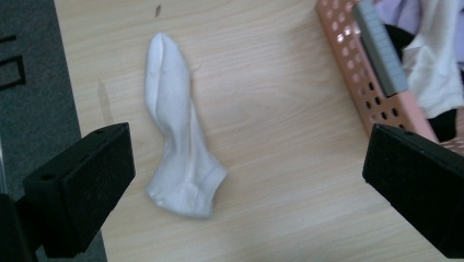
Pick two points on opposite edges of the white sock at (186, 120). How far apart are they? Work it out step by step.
Actual span: about 15.8 cm
Opposite edges: (186, 62), (186, 215)
Span in the image = 215 - 62 = 153 px
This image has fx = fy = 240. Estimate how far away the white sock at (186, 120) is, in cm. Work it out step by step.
Distance from the camera = focal length * actual span / span in the image = 240 * 15.8 / 153 = 24.8 cm
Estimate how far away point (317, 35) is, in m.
0.271
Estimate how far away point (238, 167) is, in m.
0.246
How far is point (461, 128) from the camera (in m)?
0.254
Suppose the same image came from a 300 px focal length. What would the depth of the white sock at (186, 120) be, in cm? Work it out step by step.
Distance from the camera = focal length * actual span / span in the image = 300 * 15.8 / 153 = 31.0 cm
